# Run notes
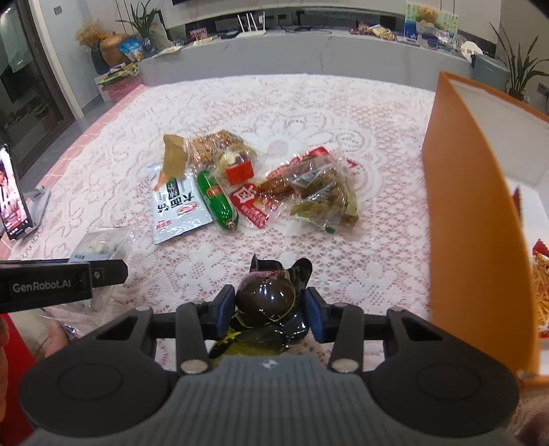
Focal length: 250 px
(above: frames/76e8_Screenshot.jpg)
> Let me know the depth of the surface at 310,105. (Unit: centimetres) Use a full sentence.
Looking through the camera, the surface at 310,105 is about 37.5 cm away.
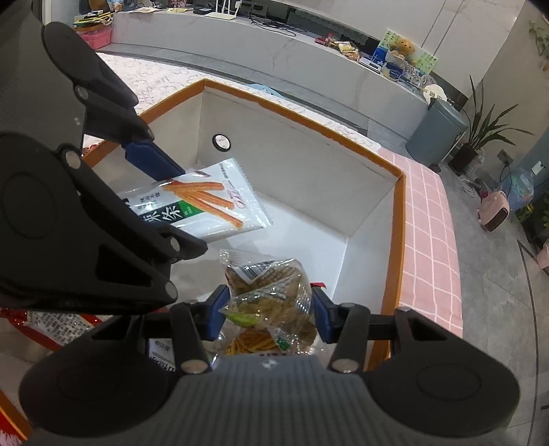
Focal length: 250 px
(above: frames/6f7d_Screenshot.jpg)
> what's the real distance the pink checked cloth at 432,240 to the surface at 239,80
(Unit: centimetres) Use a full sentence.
The surface at 239,80 lies at a distance from the pink checked cloth at 432,240 of about 139.5 cm.
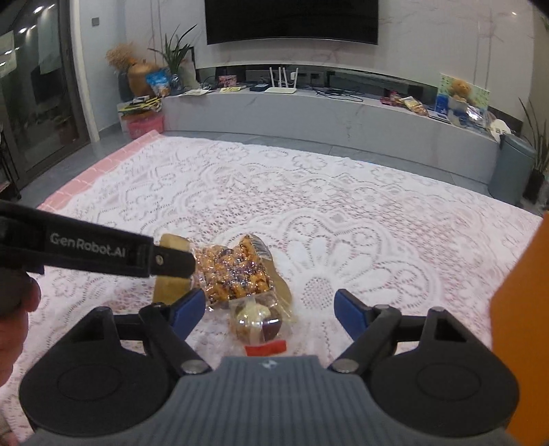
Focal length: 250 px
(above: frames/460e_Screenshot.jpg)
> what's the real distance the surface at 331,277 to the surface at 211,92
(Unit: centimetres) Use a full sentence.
Measured in 3D, the distance from the surface at 331,277 to the surface at 211,92 is 180.8 cm.
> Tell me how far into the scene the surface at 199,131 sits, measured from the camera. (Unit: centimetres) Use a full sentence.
The distance from the camera to the surface at 199,131 is 179.4 cm.
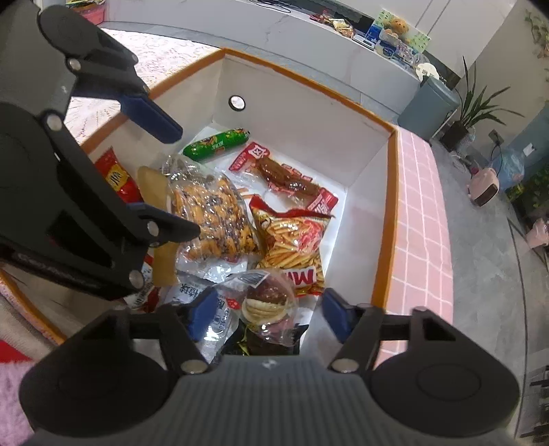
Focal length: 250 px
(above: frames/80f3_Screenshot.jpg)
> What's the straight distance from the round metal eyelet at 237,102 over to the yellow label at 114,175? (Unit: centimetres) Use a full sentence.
In the real scene, the round metal eyelet at 237,102 and the yellow label at 114,175 are separated by 18.4 cm, point to point.
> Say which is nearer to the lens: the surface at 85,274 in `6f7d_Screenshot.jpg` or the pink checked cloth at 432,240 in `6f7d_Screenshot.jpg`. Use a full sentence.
Looking at the surface at 85,274 in `6f7d_Screenshot.jpg` and the pink checked cloth at 432,240 in `6f7d_Screenshot.jpg`, what sits nearer the lens is the surface at 85,274 in `6f7d_Screenshot.jpg`.
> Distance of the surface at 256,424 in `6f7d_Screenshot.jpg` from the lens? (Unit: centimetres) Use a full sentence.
Along the camera's viewing axis, the surface at 256,424 in `6f7d_Screenshot.jpg` is 3.9 cm out.
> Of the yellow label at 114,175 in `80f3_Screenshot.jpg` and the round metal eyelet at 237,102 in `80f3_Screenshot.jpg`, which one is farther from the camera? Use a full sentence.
Of the round metal eyelet at 237,102 in `80f3_Screenshot.jpg` and the yellow label at 114,175 in `80f3_Screenshot.jpg`, the more distant from the viewpoint is the round metal eyelet.
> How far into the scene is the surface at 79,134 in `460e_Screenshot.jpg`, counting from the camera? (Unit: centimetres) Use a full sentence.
The surface at 79,134 in `460e_Screenshot.jpg` lies at roughly 192.3 cm from the camera.
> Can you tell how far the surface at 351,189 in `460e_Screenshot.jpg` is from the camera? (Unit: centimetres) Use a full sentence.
The surface at 351,189 in `460e_Screenshot.jpg` has a depth from the camera of 34.6 cm.
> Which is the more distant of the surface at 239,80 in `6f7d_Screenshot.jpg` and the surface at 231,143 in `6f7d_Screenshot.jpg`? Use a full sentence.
Seen from the camera, of the surface at 239,80 in `6f7d_Screenshot.jpg` and the surface at 231,143 in `6f7d_Screenshot.jpg` the further one is the surface at 239,80 in `6f7d_Screenshot.jpg`.
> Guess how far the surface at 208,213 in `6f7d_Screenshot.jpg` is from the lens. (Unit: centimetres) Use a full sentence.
The camera's distance to the surface at 208,213 in `6f7d_Screenshot.jpg` comes out to 16.2 cm.
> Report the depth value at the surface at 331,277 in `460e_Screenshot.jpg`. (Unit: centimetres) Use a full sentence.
The z-distance from the camera to the surface at 331,277 in `460e_Screenshot.jpg` is 22.9 cm.
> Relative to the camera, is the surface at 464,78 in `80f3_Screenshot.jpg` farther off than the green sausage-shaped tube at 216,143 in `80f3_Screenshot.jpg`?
Yes
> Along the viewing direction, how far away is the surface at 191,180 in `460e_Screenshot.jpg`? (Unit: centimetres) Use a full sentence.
The distance from the camera to the surface at 191,180 in `460e_Screenshot.jpg` is 37.8 cm.
